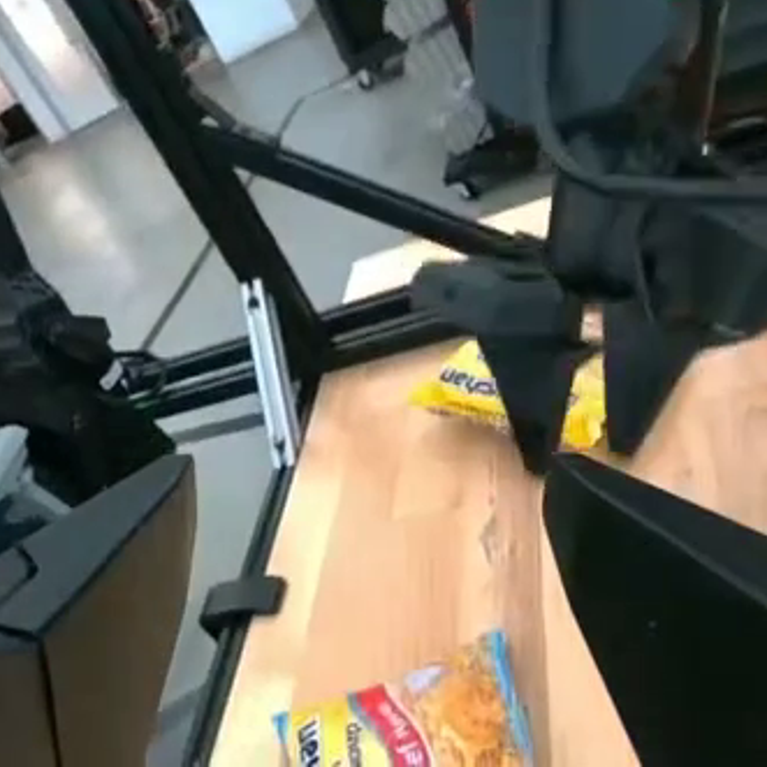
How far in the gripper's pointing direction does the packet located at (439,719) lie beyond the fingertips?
approximately 0.150 meters
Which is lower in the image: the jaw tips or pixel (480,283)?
the jaw tips
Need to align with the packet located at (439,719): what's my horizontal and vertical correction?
0.051 meters right, then 0.204 meters down
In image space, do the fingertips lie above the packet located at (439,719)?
yes
